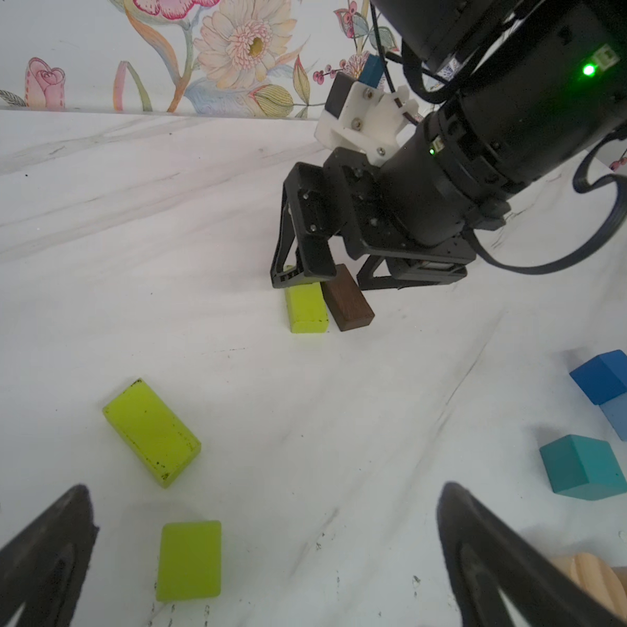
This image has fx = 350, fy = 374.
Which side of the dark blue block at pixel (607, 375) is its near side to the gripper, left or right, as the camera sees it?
left
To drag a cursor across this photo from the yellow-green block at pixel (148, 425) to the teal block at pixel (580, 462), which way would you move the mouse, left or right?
right
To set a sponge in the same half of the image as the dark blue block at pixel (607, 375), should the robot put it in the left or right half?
right
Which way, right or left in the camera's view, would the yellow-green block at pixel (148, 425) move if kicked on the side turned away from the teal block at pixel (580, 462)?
right
